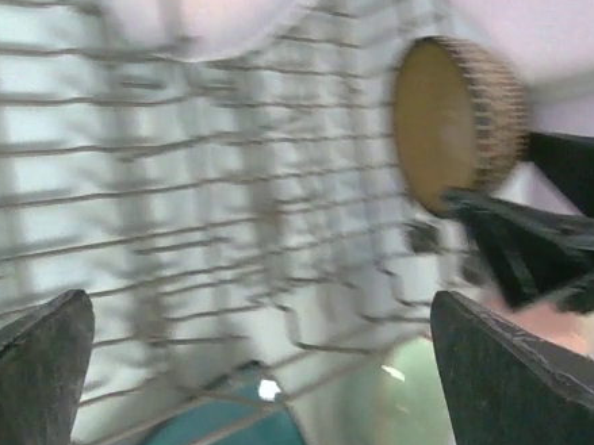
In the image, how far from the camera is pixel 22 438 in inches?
4.04

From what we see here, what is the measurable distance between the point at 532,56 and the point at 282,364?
2.062 ft

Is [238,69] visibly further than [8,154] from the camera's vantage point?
Yes

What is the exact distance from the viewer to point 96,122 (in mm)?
359

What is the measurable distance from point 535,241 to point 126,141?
25.2cm

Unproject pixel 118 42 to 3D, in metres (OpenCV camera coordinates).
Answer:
(-0.117, -0.117, 0.375)

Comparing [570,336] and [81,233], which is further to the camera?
[570,336]

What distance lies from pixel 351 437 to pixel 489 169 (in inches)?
11.31

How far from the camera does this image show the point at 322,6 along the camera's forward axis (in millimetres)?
538

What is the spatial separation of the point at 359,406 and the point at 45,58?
15.18 inches

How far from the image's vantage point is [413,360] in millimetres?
602

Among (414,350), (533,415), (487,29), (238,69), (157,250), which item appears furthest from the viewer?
(487,29)

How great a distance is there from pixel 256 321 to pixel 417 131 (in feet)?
0.60

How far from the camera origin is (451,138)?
361 mm

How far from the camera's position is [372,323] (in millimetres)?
556

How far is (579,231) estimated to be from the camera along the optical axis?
284 millimetres

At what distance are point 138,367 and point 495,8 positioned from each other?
0.63m

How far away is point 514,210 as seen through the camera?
317mm

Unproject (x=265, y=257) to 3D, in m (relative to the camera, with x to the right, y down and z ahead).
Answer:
(-0.025, 0.028, 0.456)

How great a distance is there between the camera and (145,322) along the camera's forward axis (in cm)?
37.1

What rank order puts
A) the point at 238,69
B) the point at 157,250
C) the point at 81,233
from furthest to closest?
the point at 238,69
the point at 157,250
the point at 81,233

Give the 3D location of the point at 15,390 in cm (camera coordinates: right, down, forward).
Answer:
(-5.0, 3.0, 10.0)

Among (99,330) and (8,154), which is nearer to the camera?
(8,154)
